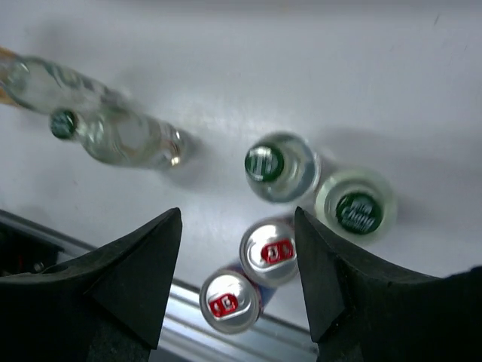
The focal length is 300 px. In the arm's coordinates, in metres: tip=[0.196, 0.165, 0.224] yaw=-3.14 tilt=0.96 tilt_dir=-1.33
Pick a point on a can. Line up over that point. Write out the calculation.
Can: pixel (233, 302)
Spot straight below the gripper: (303, 203)
Error right in the image ≈ -0.034 m
Error up in the image ≈ -0.075 m
Image right, in the arm's axes = (cos(yaw), sin(yaw)) = (cos(-3.14), sin(-3.14)) = (-1.000, -0.002)
Image up, in the arm's axes = (-sin(yaw), cos(yaw)) = (0.002, -1.000)
Move = error right · image right + error up · image up = -0.034 · (-1.000, -0.002) + (-0.075) · (0.002, -1.000) = (0.034, 0.075) m
New position = tip + move = (0.196, 0.165) + (0.034, 0.075) = (0.230, 0.240) m
Distance to move = √(0.034² + 0.075²) = 0.082 m
Lined up already (within 0.02 m)? 0.082 ≥ 0.02, so no
